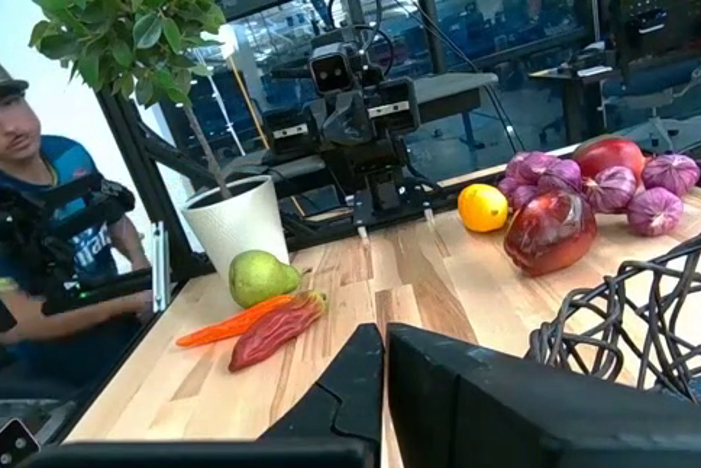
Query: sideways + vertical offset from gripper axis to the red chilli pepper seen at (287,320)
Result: 6.7 cm left, 18.0 cm down.
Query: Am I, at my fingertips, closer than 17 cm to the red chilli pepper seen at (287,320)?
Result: Nope.
